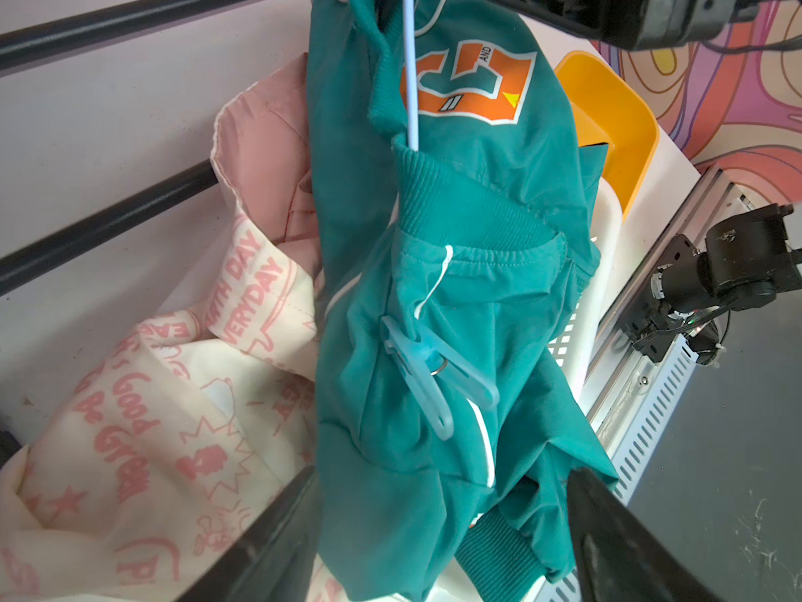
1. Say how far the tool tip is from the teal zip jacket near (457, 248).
8.4 centimetres
